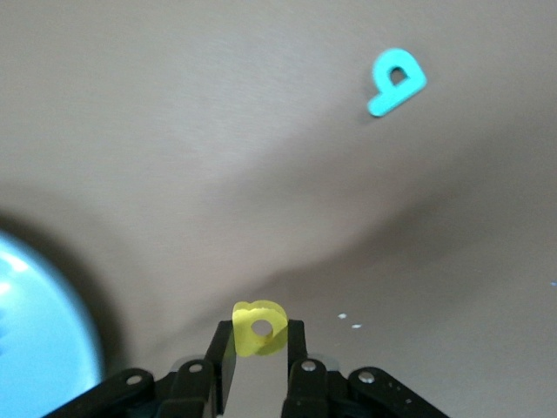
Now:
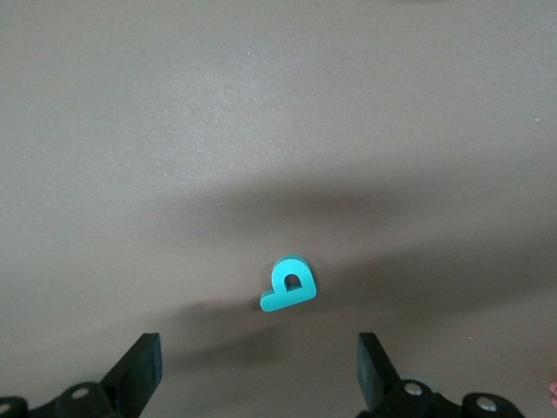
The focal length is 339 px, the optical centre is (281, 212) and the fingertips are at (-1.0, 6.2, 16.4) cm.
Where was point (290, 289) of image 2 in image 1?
[398, 85]
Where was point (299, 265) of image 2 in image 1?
[400, 54]
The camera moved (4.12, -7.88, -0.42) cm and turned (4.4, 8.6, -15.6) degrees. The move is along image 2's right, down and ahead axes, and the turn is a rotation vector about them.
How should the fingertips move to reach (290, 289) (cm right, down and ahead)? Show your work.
Match in image 1: (398, 85)
Lens distortion: small
Corrected for the turn = (398, 85) rotated by (-4.4, -8.6, 15.6) degrees = (366, 145)
Disparity in y = 145 - 289 = -144 px
Pixels from centre = 145 - 212 = -67 px
Depth = (focal length * move down - pixels from centre * move ahead) / disparity = (339 * (-7.88) - (-67) * (-0.42)) / (-144) = (-2671.32 - 28.14) / (-144) = -2699.46 / (-144) = 18.7 cm
Right of the camera = (x - centre x) * depth / focal length = (290 - 281) * 18.7 / 339 = 0.5 cm
Down from the camera = (y - centre y) * depth / focal length = (289 - 212) * 18.7 / 339 = 4.2 cm
From the fingertips = (right, down, depth) - fingertips = (0.5, 4.2, 18.7) - (-1.0, 6.2, 16.4) = (1.5, -2.0, 2.3) cm
Between the fingers? no
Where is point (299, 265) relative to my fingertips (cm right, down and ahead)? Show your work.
Match in image 1: (400, 54)
Lens distortion: small
Corrected for the turn = (400, 54) rotated by (-4.4, -8.6, 15.6) degrees = (375, 119)
Disparity in y = 119 - 265 = -146 px
Pixels from centre = 119 - 212 = -93 px
Depth = (focal length * move down - pixels from centre * move ahead) / disparity = (339 * (-7.88) - (-93) * (-0.42)) / (-146) = (-2671.32 - 39.06) / (-146) = -2710.38 / (-146) = 18.6 cm
Right of the camera = (x - centre x) * depth / focal length = (299 - 281) * 18.6 / 339 = 1.0 cm
Down from the camera = (y - centre y) * depth / focal length = (265 - 212) * 18.6 / 339 = 2.9 cm
From the fingertips = (right, down, depth) - fingertips = (1.0, 2.9, 18.6) - (-1.0, 6.2, 16.4) = (2.0, -3.3, 2.2) cm
Between the fingers? no
